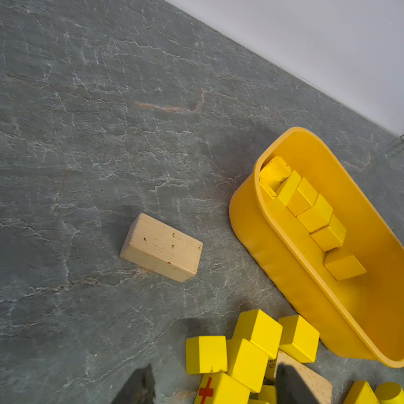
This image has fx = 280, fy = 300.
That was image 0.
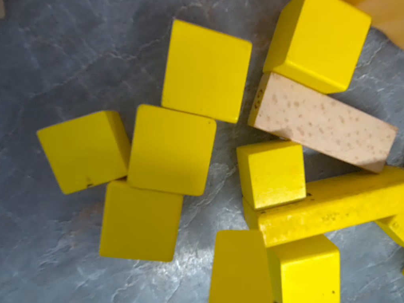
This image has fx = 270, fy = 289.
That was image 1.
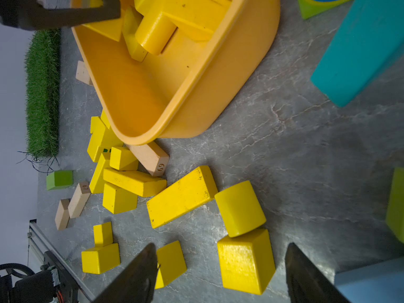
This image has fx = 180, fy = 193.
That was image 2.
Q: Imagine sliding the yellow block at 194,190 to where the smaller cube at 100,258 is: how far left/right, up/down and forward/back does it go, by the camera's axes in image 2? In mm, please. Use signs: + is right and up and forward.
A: (-139, -103, 80)
